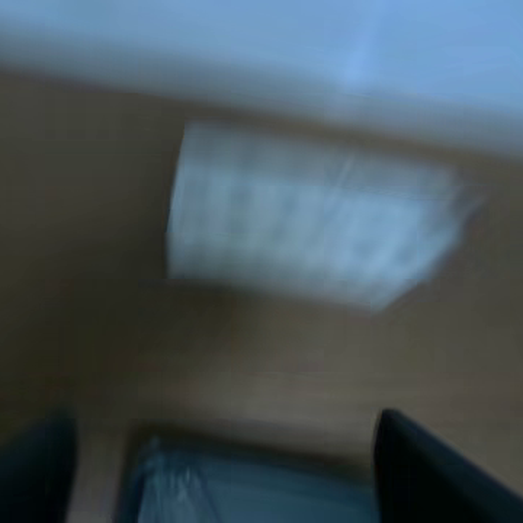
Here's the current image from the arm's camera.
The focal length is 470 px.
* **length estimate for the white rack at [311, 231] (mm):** 263
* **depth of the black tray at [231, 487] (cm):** 33.7
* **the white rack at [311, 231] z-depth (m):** 0.420
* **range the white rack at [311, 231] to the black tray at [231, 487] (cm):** 21.9
